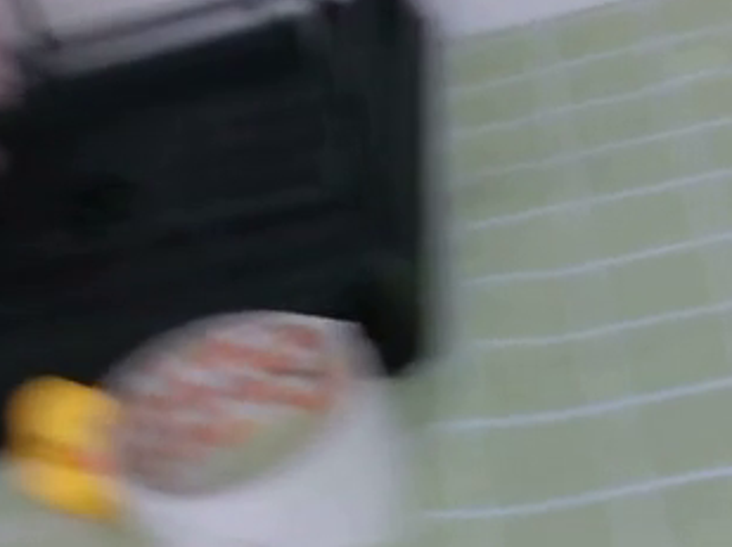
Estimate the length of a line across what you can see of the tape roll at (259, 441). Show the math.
Physical size ≈ 9.3 cm
Opposite edges: (119, 440), (403, 440)
Size in pixels = 403 - 119 = 284 px
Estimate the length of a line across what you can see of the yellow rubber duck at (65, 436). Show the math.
Physical size ≈ 4.6 cm
Opposite edges: (65, 380), (65, 512)
Size in pixels = 512 - 380 = 132 px
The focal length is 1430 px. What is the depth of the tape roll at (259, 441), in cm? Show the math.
Depth = focal length × physical size / size in pixels = 1430 × 9.3 / 284 = 46.8 cm
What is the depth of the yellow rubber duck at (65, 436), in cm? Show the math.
Depth = focal length × physical size / size in pixels = 1430 × 4.6 / 132 = 49.8 cm
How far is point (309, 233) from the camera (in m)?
0.520
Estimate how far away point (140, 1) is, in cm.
71.6
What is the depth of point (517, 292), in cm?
51.7
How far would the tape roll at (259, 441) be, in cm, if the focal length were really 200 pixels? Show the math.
Depth = focal length × physical size / size in pixels = 200 × 9.3 / 284 = 6.5 cm
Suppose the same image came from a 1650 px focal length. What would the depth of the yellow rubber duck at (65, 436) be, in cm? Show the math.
Depth = focal length × physical size / size in pixels = 1650 × 4.6 / 132 = 57.5 cm
